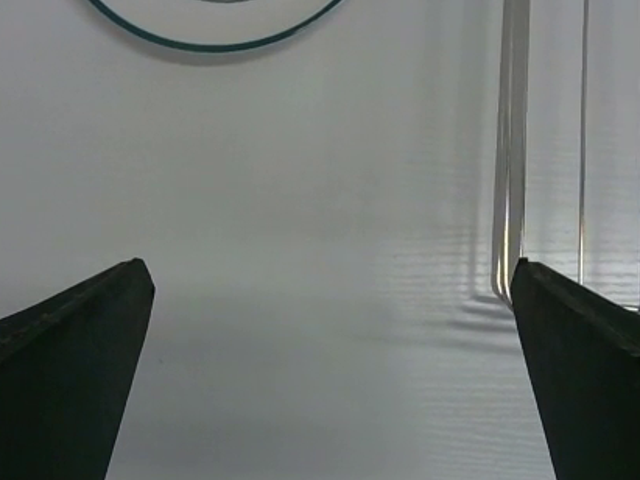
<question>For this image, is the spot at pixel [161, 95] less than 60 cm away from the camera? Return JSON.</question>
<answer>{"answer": true}</answer>
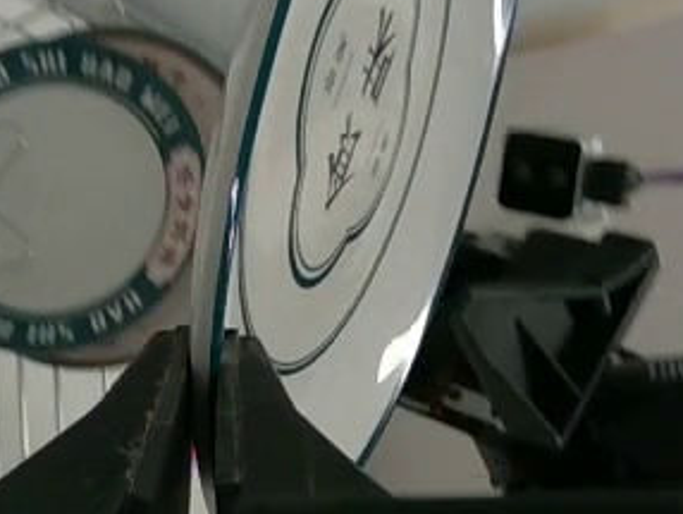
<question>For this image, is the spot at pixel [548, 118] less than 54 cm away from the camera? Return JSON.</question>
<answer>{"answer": false}</answer>
